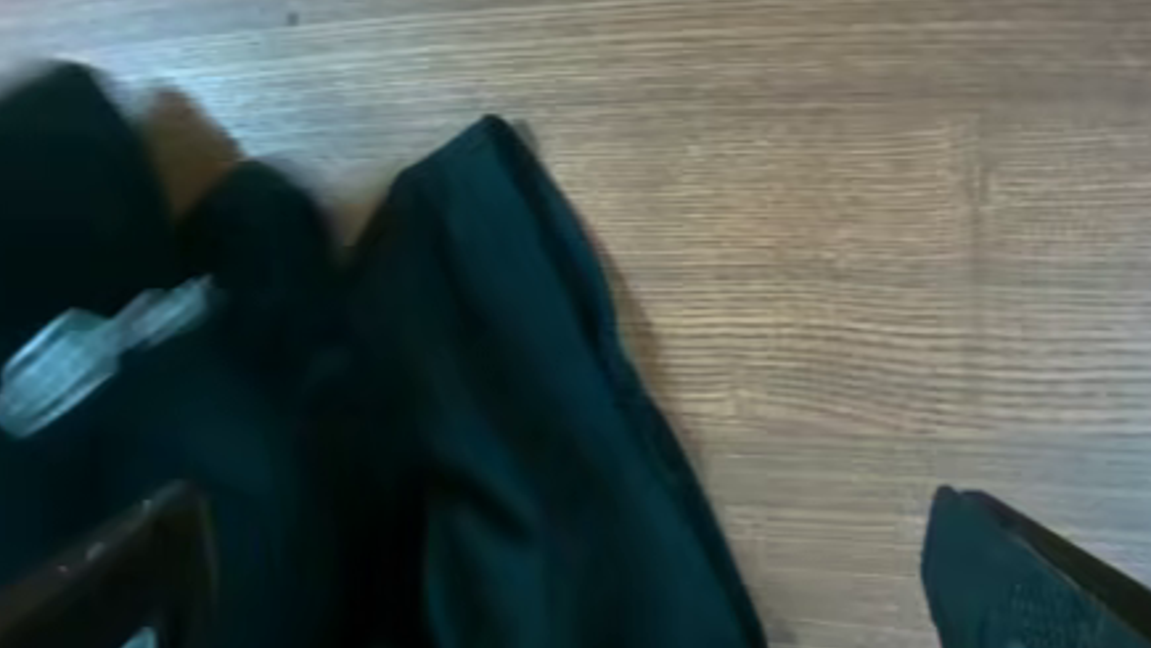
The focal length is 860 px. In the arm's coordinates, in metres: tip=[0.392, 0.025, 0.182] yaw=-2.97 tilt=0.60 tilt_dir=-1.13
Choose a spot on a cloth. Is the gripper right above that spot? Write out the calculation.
Cloth: pixel (390, 398)
Where the gripper would land: (695, 403)
Offset right in the picture ≈ -0.107 m
Offset up in the picture ≈ 0.000 m
Picture right, in the arm's axes = (cos(yaw), sin(yaw)) = (cos(-2.97), sin(-2.97)) = (-0.985, -0.171)
Picture up, in the arm's axes = (-sin(yaw), cos(yaw)) = (0.171, -0.985)
Move = offset right * picture right + offset up * picture up = -0.107 * (-0.985, -0.171) + 0.000 * (0.171, -0.985) = (0.105, 0.018) m
Target = tip + move = (0.392, 0.025) + (0.105, 0.018) = (0.497, 0.043) m
Length of the move = sqrt(0.105^2 + 0.018^2) = 0.107 m
Lined up (within 0.02 m)? 0.107 >= 0.02, so no
